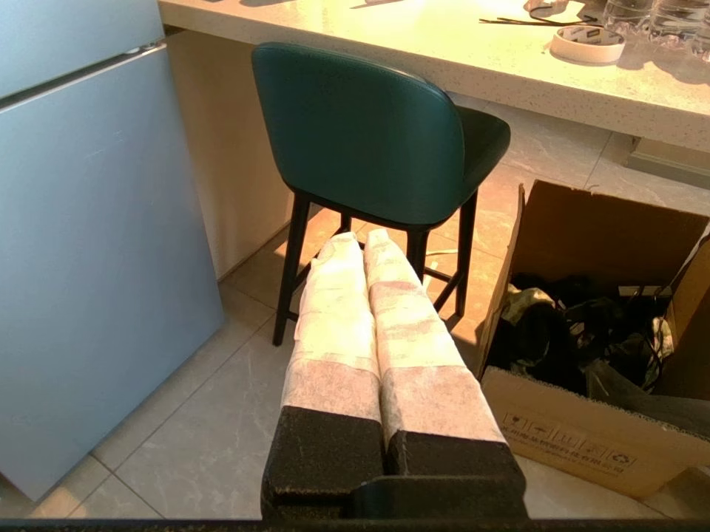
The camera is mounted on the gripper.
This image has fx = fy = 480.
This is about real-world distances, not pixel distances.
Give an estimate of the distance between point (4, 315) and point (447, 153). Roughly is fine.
About 0.79 m.

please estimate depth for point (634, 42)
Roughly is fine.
About 0.69 m.

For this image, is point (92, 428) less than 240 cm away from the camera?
Yep.

